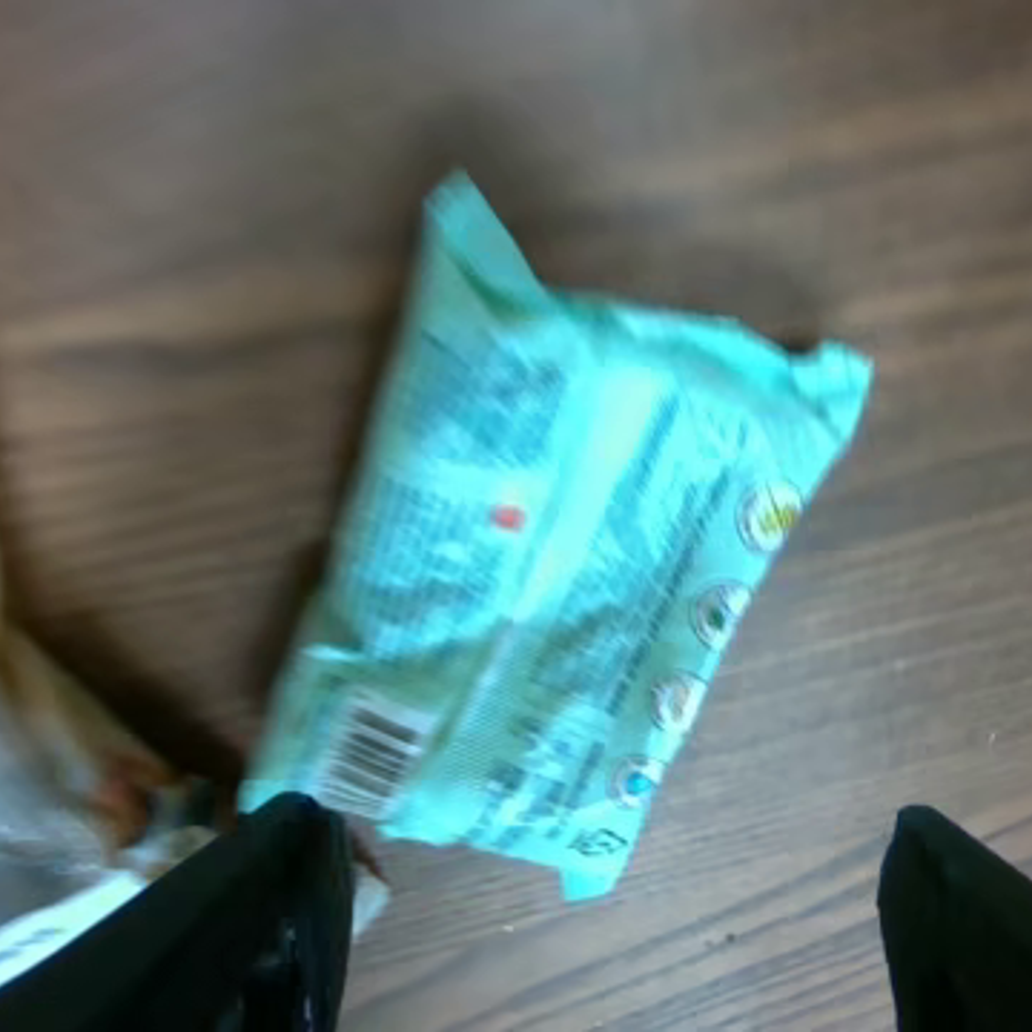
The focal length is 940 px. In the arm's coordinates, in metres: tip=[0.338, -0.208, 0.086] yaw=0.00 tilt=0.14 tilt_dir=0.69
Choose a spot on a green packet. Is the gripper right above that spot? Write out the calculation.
Green packet: at (609, 440)
Going straight down, the gripper lands at: (556, 563)
Error right in the picture ≈ 0.009 m
Error up in the picture ≈ 0.023 m
Picture right, in the arm's axes = (cos(yaw), sin(yaw)) = (cos(0.00), sin(0.00)) = (1.000, 0.000)
Picture up, in the arm's axes = (-sin(yaw), cos(yaw)) = (0.000, 1.000)
Move = error right · picture right + error up · picture up = 0.009 · (1.000, 0.000) + 0.023 · (0.000, 1.000) = (0.009, 0.023) m
New position = tip + move = (0.338, -0.208) + (0.009, 0.023) = (0.347, -0.185) m
Length of the move = √(0.009² + 0.023²) = 0.025 m
Lined up (within 0.02 m)? 0.025 ≥ 0.02, so no
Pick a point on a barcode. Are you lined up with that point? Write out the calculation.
Barcode: at (379, 746)
Going straight down, the gripper lands at: (556, 563)
Error right in the picture ≈ -0.033 m
Error up in the picture ≈ -0.034 m
Picture right, in the arm's axes = (cos(yaw), sin(yaw)) = (cos(0.00), sin(0.00)) = (1.000, 0.000)
Picture up, in the arm's axes = (-sin(yaw), cos(yaw)) = (0.000, 1.000)
Move = error right · picture right + error up · picture up = -0.033 · (1.000, 0.000) + (-0.034) · (0.000, 1.000) = (-0.033, -0.034) m
New position = tip + move = (0.338, -0.208) + (-0.033, -0.034) = (0.305, -0.242) m
Length of the move = √((-0.033)² + (-0.034)²) = 0.047 m
Lined up (within 0.02 m)? 0.047 ≥ 0.02, so no
